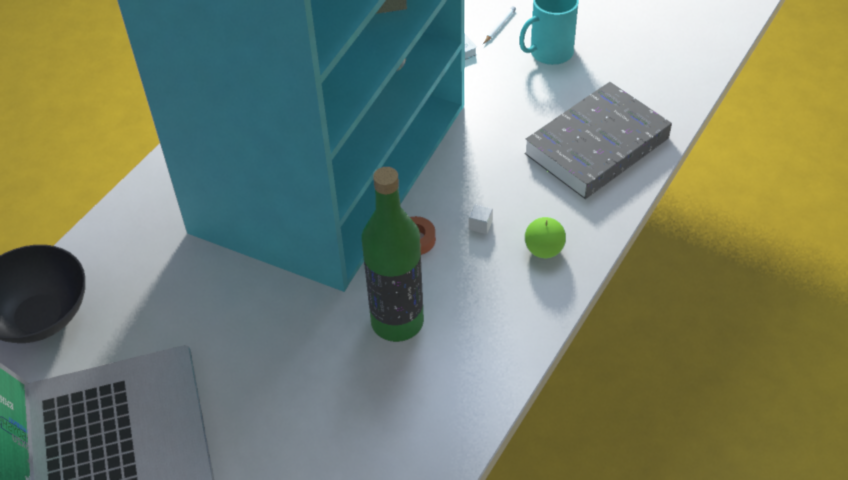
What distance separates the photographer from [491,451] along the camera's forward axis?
1.457m

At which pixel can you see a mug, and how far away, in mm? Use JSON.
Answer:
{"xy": [551, 31], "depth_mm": 1875}

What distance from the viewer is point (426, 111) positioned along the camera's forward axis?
1.849 meters

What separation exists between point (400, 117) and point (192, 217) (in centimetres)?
34.4

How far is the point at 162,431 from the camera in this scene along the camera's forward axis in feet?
4.844

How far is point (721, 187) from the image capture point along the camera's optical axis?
2670 mm

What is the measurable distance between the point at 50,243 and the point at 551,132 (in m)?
1.377

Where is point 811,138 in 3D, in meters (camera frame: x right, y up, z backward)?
(0.957, 0.251, -2.765)

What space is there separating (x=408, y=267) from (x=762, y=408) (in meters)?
1.134

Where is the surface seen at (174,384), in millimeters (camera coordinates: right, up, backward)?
(-339, -197, -1523)

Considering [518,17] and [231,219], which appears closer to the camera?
[231,219]

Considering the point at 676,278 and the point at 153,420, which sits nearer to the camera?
the point at 153,420

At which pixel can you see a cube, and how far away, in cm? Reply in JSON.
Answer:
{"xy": [480, 219], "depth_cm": 167.3}

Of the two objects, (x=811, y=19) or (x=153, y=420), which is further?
(x=811, y=19)

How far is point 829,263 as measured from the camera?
251.5 cm

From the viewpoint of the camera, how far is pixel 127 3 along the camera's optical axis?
136.4 cm

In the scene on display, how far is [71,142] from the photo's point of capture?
2.830 m

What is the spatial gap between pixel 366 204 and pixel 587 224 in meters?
0.339

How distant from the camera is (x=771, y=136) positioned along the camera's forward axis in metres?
2.773
